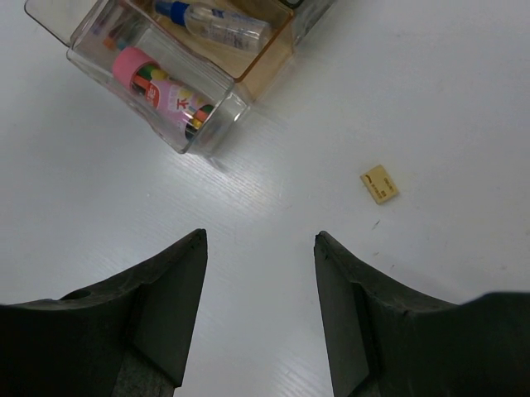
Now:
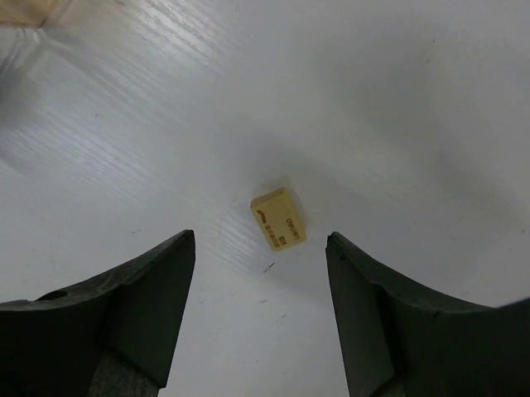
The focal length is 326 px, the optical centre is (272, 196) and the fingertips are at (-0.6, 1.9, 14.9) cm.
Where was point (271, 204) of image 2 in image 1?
[373, 172]
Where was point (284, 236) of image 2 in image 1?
[384, 190]
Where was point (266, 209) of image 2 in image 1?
[371, 174]
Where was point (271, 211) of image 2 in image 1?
[374, 175]
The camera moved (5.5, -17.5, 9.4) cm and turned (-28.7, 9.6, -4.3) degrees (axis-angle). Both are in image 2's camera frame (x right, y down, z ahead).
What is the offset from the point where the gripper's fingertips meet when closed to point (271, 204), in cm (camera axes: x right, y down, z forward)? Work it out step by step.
Same point in image 1: (373, 172)
Lens distortion: small
Corrected for the turn = (373, 172) rotated by (28.7, -9.6, 4.3) degrees = (335, -3)
Shift in y = -3 - 204 = -207 px
Pixels from centre = -3 - 196 = -199 px
Depth = (focal length · move down - pixels from centre · move ahead) / shift = (326 · (-17.5) - (-199) · 9.4) / (-207) = (-5705 - (-1870.6)) / (-207) = -3834.4 / (-207) = 18.5 cm
Right of the camera = (x - centre x) · depth / focal length = (271 - 272) · 18.5 / 326 = -0.1 cm
Down from the camera = (y - centre y) · depth / focal length = (204 - 196) · 18.5 / 326 = 0.5 cm
From the fingertips = (right, down, depth) - fingertips = (-0.1, 0.5, 18.5) - (-0.6, 1.9, 14.9) = (0.5, -1.4, 3.6) cm
Between the fingers? no
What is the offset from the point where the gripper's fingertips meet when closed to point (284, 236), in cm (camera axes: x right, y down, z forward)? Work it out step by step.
Same point in image 1: (384, 190)
Lens distortion: small
Corrected for the turn = (384, 190) rotated by (28.7, -9.6, 4.3) degrees = (343, 22)
Shift in y = 22 - 236 = -214 px
Pixels from centre = 22 - 196 = -174 px
Depth = (focal length · move down - pixels from centre · move ahead) / shift = (326 · (-17.5) - (-174) · 9.4) / (-214) = (-5705 - (-1635.6)) / (-214) = -4069.4 / (-214) = 19.0 cm
Right of the camera = (x - centre x) · depth / focal length = (284 - 272) · 19.0 / 326 = 0.7 cm
Down from the camera = (y - centre y) · depth / focal length = (236 - 196) · 19.0 / 326 = 2.3 cm
From the fingertips = (right, down, depth) - fingertips = (0.7, 2.3, 19.0) - (-0.6, 1.9, 14.9) = (1.3, 0.4, 4.1) cm
Between the fingers? no
